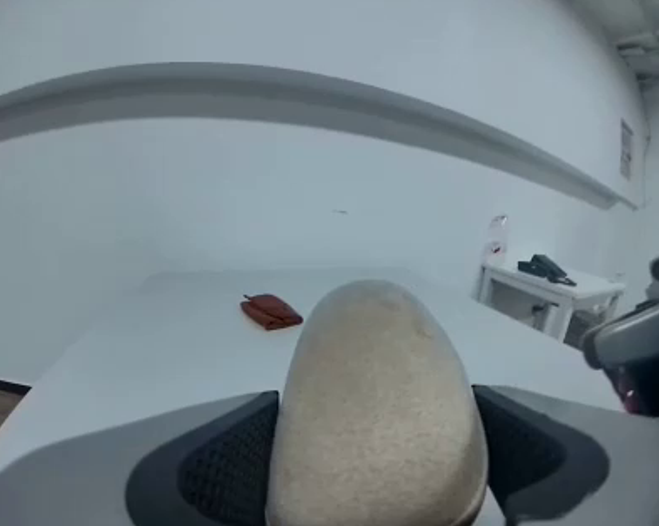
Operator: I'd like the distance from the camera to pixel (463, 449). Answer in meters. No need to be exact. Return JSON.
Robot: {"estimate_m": 0.06}
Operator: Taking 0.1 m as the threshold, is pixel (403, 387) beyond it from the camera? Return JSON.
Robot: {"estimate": false}
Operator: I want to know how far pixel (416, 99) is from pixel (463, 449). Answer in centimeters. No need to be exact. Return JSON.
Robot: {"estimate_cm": 109}
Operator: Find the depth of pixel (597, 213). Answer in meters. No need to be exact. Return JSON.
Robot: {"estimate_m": 1.39}
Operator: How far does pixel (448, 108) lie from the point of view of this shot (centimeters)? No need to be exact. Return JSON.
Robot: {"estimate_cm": 88}
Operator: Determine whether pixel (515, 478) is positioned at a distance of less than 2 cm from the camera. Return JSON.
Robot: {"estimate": false}
